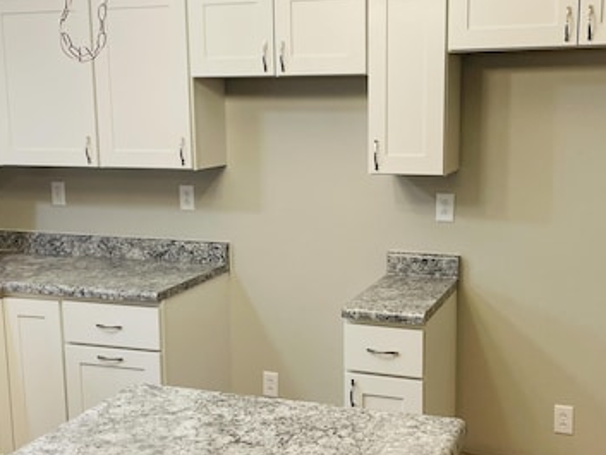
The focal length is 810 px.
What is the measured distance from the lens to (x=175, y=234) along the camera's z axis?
3853mm

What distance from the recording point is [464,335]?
3.44m

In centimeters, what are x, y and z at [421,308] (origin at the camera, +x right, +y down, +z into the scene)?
(43, 29, 295)

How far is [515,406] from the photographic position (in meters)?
3.42

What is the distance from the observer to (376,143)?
3163 mm

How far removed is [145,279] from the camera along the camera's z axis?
3.49 meters

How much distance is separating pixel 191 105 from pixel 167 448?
200 centimetres

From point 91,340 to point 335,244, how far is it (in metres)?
1.12

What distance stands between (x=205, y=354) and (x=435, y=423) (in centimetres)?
195

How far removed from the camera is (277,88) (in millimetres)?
3585

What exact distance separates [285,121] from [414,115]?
2.34 feet

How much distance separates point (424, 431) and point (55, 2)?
105 inches

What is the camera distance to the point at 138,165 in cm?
356

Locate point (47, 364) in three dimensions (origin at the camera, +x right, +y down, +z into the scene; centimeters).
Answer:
(-108, 58, 345)

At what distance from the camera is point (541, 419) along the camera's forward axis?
3.39m

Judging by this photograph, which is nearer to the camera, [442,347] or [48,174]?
[442,347]

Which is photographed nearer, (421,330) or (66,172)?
(421,330)

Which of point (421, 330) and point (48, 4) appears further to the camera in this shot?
point (48, 4)

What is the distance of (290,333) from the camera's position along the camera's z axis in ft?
12.3

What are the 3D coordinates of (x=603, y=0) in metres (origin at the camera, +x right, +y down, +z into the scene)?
(1.05, -0.79, 2.83)

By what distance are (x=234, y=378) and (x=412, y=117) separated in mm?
1568
